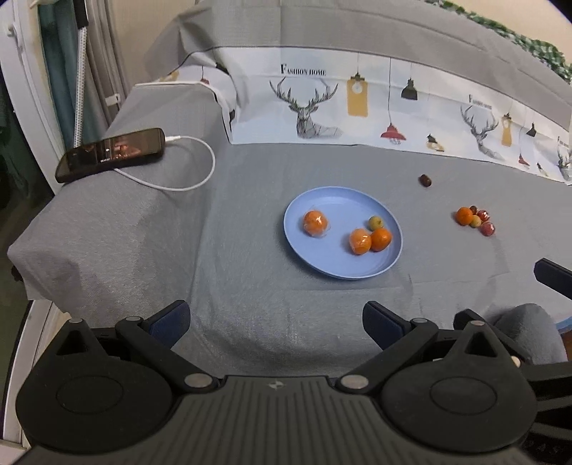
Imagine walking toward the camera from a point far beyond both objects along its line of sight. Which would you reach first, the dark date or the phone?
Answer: The dark date.
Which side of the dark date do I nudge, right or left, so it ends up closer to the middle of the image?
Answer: Right.
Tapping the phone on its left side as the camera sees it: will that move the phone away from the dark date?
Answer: No.
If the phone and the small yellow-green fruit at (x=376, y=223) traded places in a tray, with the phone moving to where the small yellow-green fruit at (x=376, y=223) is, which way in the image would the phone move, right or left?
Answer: Right.
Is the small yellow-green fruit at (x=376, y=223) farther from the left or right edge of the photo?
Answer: Left.
